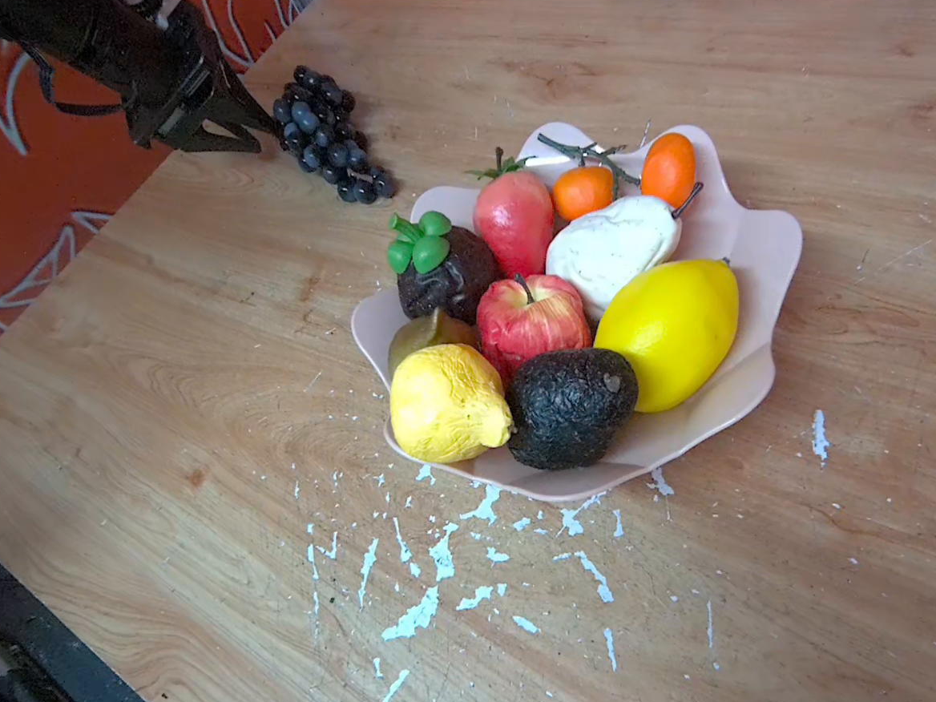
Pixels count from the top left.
(1) Picture-wise, does getting the fruit bowl at (754, 237) to the dark avocado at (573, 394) require moving it down or up?
Solution: Down.
(2) Is the dark avocado too wide for gripper fingers that max out at 14 centimetres? Reply YES or NO.
Solution: NO.
(3) When the dark avocado is moved to the fruit bowl at (754, 237), does it go right or left in the photo?
Solution: Right.
(4) From the camera's view, compared with the red apple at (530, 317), is the fruit bowl at (754, 237) right or left?
Solution: Right.
